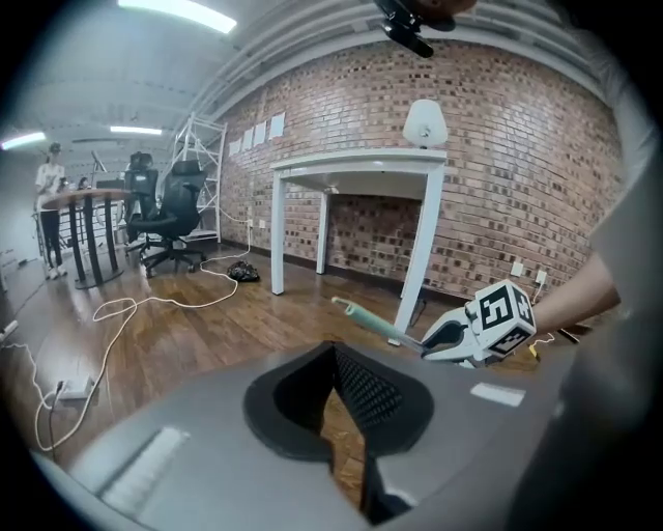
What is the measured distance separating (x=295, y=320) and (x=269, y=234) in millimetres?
1233

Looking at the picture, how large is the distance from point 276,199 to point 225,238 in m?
1.93

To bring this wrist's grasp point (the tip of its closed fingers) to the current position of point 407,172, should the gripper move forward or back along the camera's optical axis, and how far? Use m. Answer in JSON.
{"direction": "forward", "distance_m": 0.355}

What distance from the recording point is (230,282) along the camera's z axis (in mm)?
1023

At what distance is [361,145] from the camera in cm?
102.4

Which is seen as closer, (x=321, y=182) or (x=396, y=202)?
(x=321, y=182)

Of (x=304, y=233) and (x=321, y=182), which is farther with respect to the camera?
(x=304, y=233)

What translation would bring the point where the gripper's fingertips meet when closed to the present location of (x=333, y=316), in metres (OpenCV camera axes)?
(0.008, 0.216, 0.685)

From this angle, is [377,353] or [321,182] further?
[321,182]

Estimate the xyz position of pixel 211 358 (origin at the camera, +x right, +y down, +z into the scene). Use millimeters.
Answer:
(-427, 336, 435)

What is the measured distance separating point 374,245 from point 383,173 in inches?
26.56

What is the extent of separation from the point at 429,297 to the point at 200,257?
86.11 inches

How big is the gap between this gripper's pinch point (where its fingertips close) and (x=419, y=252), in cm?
50.6

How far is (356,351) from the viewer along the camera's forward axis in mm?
93

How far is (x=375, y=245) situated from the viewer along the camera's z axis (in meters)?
1.16

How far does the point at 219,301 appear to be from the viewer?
780mm

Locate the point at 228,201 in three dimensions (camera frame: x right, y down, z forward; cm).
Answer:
(-148.9, -94.0, 196.0)

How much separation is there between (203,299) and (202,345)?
0.41 meters

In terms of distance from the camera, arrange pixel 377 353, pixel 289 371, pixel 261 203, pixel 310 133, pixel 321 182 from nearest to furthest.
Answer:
1. pixel 289 371
2. pixel 377 353
3. pixel 321 182
4. pixel 310 133
5. pixel 261 203

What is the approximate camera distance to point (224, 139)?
1776 millimetres

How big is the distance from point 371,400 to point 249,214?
2120mm

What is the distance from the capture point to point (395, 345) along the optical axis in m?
0.61

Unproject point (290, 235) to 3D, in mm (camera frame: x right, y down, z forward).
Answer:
(-397, -300, 1528)

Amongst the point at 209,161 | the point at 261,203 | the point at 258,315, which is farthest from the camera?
the point at 209,161

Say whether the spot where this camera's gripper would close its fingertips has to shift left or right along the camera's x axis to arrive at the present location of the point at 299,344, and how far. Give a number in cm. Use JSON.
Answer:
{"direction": "left", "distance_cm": 13.0}

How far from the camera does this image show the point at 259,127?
1432mm

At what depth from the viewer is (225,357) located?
1.501ft
